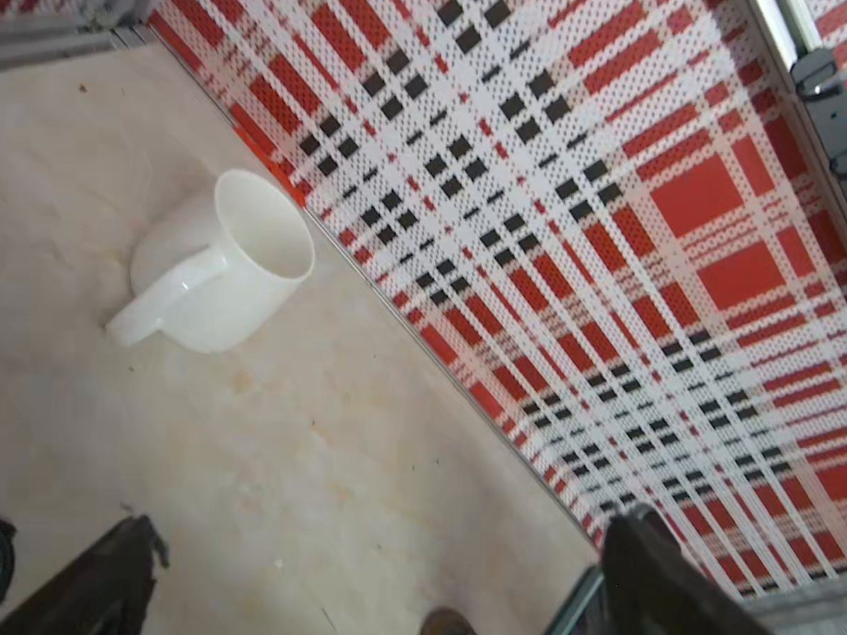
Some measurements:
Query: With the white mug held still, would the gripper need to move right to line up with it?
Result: No
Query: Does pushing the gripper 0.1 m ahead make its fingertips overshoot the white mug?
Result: No
